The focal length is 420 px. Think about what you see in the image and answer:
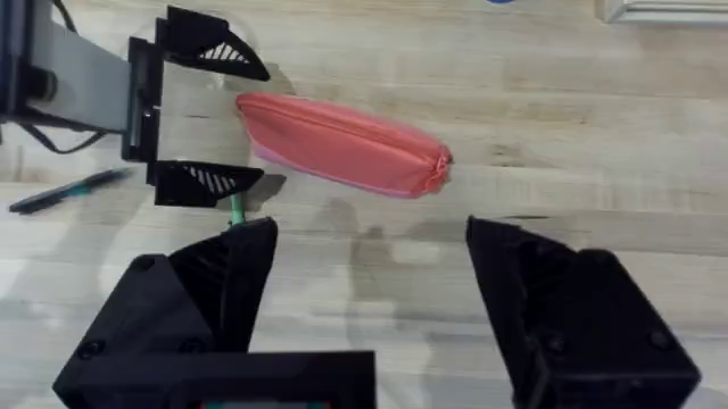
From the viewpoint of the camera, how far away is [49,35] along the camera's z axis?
0.259 m

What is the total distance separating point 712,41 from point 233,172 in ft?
1.880

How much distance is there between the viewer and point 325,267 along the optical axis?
0.476m

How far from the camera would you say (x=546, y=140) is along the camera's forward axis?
486mm

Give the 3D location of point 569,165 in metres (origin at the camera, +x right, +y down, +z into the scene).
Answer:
(0.232, -0.039, 0.482)

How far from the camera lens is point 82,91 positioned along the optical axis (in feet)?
0.940

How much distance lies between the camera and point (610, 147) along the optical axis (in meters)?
0.483

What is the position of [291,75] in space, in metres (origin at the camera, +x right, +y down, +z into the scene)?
(-0.094, -0.150, 0.505)

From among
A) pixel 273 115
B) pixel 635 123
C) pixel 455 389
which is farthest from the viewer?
pixel 635 123

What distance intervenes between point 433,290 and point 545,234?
0.142 meters

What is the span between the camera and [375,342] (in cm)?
46.4

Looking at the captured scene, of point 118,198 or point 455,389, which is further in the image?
point 118,198

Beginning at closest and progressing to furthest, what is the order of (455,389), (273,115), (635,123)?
1. (273,115)
2. (455,389)
3. (635,123)

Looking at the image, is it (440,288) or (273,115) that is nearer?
(273,115)

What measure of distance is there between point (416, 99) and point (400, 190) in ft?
0.393

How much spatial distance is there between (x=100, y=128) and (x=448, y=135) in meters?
0.346

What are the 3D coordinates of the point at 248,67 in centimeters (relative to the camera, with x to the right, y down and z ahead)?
(-11.9, -13.0, 41.2)

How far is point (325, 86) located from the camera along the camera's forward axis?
1.648ft

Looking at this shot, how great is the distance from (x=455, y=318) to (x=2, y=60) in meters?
0.436

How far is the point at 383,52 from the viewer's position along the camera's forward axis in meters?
0.506

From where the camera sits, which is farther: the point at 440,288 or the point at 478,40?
the point at 478,40

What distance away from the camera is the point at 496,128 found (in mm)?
490

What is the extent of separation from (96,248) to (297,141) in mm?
281
